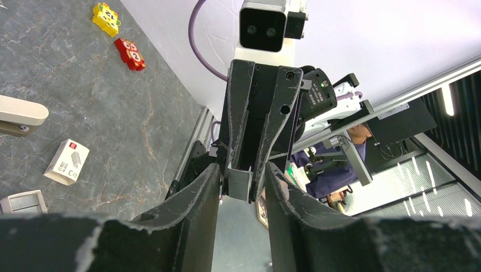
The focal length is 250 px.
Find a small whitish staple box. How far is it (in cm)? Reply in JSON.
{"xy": [67, 162], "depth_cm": 30.6}
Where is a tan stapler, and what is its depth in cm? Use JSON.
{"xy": [24, 114], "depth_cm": 26.5}
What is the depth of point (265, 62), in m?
0.237
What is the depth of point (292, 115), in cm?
21.8
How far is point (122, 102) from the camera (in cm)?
47.2
